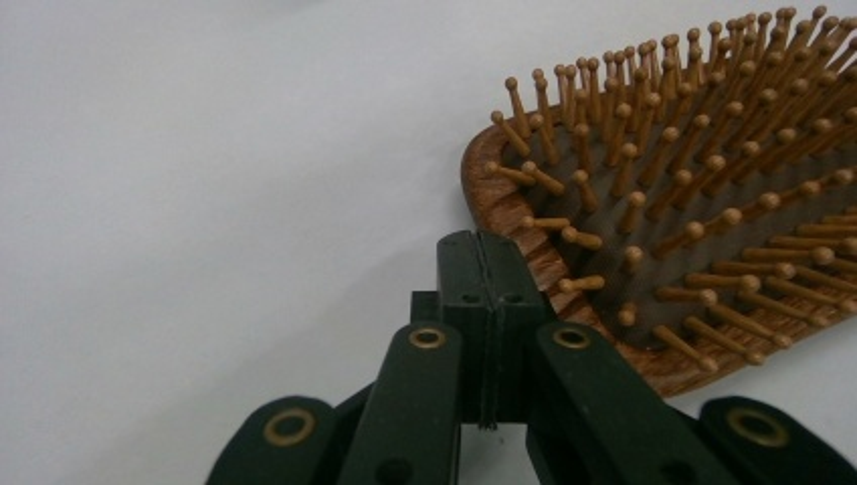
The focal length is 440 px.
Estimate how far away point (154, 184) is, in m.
0.131
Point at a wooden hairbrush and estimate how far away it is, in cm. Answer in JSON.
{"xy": [665, 186], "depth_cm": 10.1}
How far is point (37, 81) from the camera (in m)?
0.152
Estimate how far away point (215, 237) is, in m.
0.122
